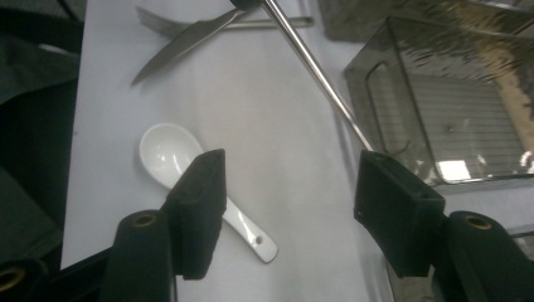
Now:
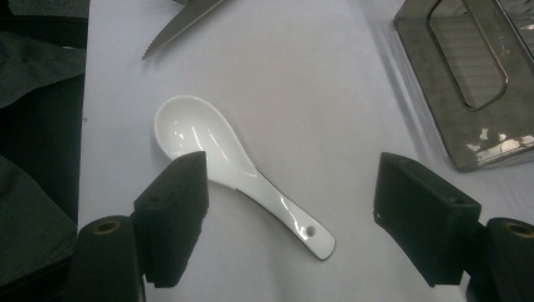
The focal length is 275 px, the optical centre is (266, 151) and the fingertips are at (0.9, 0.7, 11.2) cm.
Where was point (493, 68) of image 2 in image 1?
[402, 126]
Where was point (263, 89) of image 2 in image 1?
[235, 122]
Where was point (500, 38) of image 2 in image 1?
[406, 106]
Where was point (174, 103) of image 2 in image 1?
[159, 130]
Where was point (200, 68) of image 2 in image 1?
[182, 97]
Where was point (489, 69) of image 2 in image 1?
[400, 127]
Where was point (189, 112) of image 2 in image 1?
[171, 139]
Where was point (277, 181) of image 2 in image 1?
[237, 199]
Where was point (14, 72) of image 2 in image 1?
[2, 75]
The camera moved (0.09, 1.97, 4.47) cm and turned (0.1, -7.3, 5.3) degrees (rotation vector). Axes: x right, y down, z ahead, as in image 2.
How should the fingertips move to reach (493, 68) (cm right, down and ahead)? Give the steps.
Same point in image 1: (402, 126)
Lens distortion: small
With the camera's turn undone = (402, 126) rotated by (-0.1, 7.3, -5.3) degrees = (446, 110)
Parallax in x = 446 − 493 = -47 px
Pixels from centre = 446 − 266 = 180 px
Depth = (focal length × move right − pixels from centre × move ahead) ÷ parallax = (275 × 0.09 − 180 × 4.47) ÷ (-47) = (24.75 − 804.6) ÷ (-47) = -779.85 ÷ (-47) = 16.6 cm
Right of the camera = (x − centre x) × depth ÷ focal length = (493 − 266) × 16.6 ÷ 275 = 13.7 cm
Down from the camera = (y − centre y) × depth ÷ focal length = (68 − 151) × 16.6 ÷ 275 = -5.0 cm
From the fingertips = (right, down, depth) − fingertips = (13.7, -5.0, 16.6) − (0.9, 0.7, 11.2) = (12.8, -5.7, 5.4) cm
Between the fingers? no
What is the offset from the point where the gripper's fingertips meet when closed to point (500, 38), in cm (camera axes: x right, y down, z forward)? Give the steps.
Same point in image 1: (406, 106)
Lens distortion: small
With the camera's turn undone = (406, 106) rotated by (-0.1, 7.3, -5.3) degrees = (448, 88)
Parallax in x = 448 − 500 = -52 px
Pixels from centre = 448 − 266 = 182 px
Depth = (focal length × move right − pixels from centre × move ahead) ÷ parallax = (275 × 0.09 − 182 × 4.47) ÷ (-52) = (24.75 − 813.54) ÷ (-52) = -788.79 ÷ (-52) = 15.2 cm
Right of the camera ≈ 13.1 cm
Down from the camera ≈ -6.3 cm
From the fingertips = (right, down, depth) − fingertips = (13.1, -6.3, 15.2) − (0.9, 0.7, 11.2) = (12.2, -7.0, 4.0) cm
Between the fingers? no
